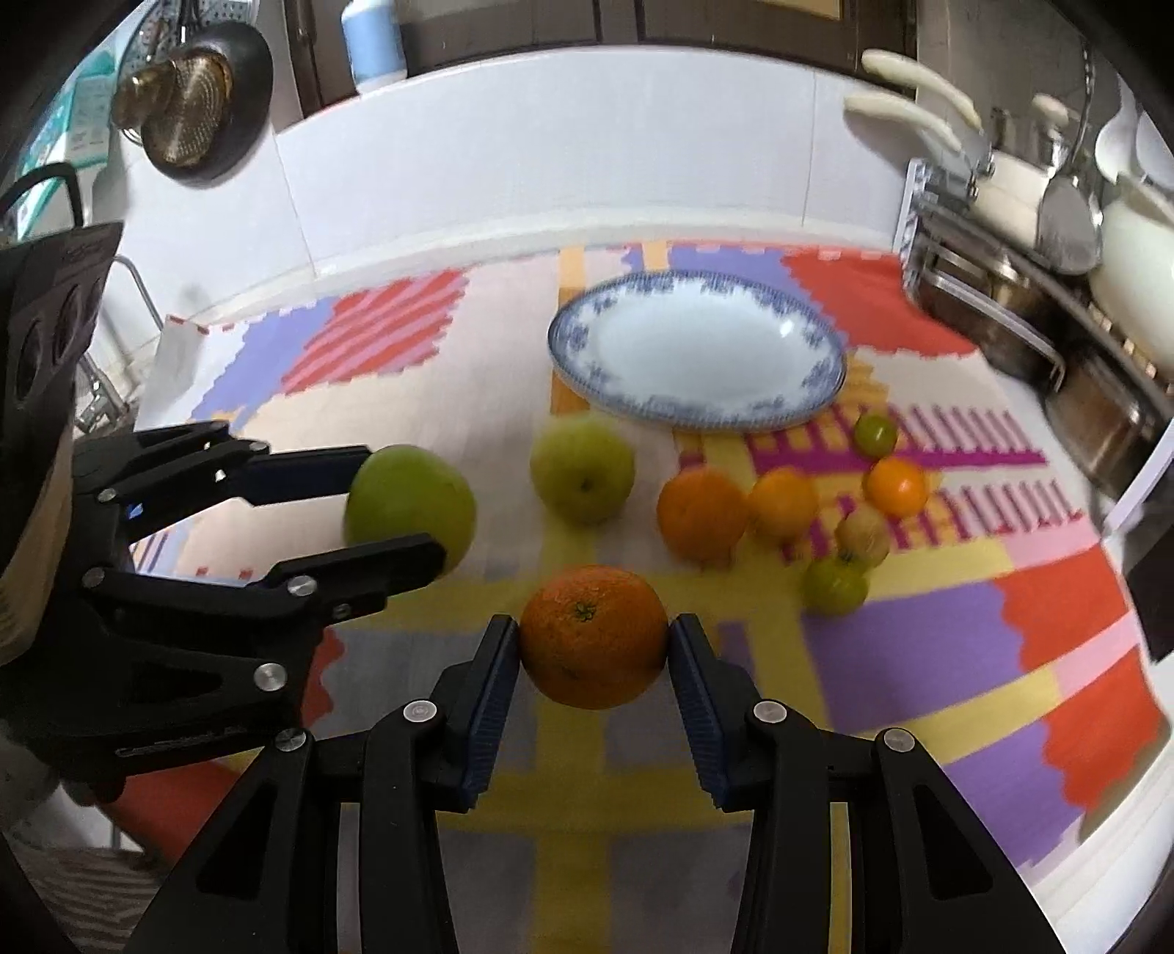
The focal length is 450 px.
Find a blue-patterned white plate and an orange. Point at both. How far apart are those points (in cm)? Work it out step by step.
Blue-patterned white plate: pixel (682, 349), depth ≈ 31.2 cm
Orange: pixel (593, 641), depth ≈ 10.8 cm
Difference across the image ≈ 16.0 cm
Depth difference = 31.2 − 10.8 = 20.4 cm
Distance = √(difference across the image² + depth difference²) = √(16.0² + 20.4²) = 25.9 cm
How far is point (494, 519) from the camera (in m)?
0.228
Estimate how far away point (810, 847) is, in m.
0.042
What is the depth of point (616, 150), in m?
0.357
